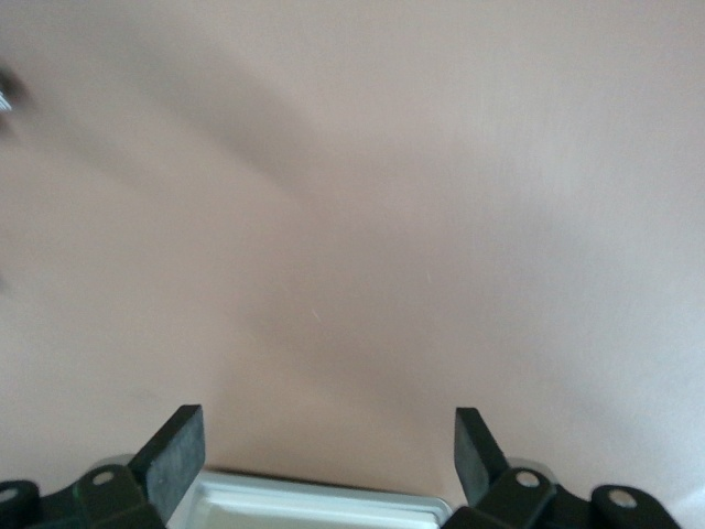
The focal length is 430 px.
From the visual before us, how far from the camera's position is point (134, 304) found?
33.8cm

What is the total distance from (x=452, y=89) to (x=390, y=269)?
134 mm

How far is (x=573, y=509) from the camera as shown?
0.10m

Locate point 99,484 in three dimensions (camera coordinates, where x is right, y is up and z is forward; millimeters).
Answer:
(-61, -51, 101)

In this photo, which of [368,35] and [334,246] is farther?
[334,246]

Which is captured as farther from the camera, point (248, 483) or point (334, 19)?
point (248, 483)

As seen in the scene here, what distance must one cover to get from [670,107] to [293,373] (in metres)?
0.34

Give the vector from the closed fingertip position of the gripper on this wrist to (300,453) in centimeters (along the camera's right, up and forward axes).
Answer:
(-4.7, -12.7, 27.2)

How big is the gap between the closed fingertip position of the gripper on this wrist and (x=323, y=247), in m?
0.17

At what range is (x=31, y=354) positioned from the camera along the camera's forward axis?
14.15 inches

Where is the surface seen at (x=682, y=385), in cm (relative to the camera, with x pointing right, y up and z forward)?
(31.2, -11.1, 40.5)

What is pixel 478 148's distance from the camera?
0.938 feet

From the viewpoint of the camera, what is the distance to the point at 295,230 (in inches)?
12.28

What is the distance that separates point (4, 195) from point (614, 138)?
0.42 meters

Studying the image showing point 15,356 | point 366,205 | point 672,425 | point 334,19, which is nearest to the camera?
point 334,19

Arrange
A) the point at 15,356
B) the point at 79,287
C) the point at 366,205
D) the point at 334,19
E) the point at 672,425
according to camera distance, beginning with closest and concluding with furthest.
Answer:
the point at 334,19
the point at 366,205
the point at 79,287
the point at 15,356
the point at 672,425

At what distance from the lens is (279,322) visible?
353 millimetres

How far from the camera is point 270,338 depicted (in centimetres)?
36.1

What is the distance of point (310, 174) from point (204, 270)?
11.2cm

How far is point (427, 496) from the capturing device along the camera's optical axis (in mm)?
481

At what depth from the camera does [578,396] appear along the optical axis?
408 mm

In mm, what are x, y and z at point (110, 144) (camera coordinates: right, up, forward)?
(-160, 81, 277)

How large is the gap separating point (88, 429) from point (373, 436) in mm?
276

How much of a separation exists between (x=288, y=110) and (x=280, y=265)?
0.370ft

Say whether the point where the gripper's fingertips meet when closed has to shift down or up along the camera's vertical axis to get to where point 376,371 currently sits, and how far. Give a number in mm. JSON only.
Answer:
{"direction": "down", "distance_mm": 30}

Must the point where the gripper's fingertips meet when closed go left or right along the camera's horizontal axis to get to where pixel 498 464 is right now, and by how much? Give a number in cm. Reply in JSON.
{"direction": "right", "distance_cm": 4.9}

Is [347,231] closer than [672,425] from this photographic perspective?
Yes
